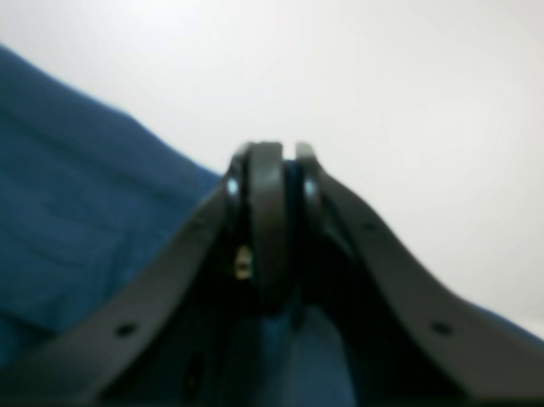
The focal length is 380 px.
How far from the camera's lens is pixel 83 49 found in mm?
138

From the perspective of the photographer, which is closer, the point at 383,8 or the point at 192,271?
the point at 192,271

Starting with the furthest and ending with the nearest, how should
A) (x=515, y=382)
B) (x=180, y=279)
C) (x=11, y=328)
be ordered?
(x=11, y=328) → (x=180, y=279) → (x=515, y=382)

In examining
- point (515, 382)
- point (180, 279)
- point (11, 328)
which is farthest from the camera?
point (11, 328)

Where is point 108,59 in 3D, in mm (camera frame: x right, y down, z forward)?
(-59, -52, 139)

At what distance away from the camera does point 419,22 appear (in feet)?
0.48

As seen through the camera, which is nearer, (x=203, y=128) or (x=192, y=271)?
(x=192, y=271)

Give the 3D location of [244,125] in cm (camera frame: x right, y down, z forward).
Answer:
(-1.0, -2.9, 14.3)

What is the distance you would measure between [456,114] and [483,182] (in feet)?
0.10

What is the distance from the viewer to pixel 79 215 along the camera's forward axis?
14.3 centimetres

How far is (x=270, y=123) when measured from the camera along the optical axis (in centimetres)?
14.3

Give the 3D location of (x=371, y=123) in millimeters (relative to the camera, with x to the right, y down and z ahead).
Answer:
(39, -31, 146)

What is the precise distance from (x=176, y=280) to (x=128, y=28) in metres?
0.11

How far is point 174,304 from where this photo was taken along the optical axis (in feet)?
0.21

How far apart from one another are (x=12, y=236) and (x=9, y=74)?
0.06 m

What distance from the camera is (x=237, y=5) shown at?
0.14 metres

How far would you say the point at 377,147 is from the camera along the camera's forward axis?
0.481 feet

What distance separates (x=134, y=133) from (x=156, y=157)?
1.2 centimetres

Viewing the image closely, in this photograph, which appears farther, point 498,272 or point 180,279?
point 498,272

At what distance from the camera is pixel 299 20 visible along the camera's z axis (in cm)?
14.4

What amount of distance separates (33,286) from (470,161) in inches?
6.79

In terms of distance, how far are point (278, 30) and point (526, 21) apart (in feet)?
0.34

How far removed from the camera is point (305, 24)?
0.473 ft
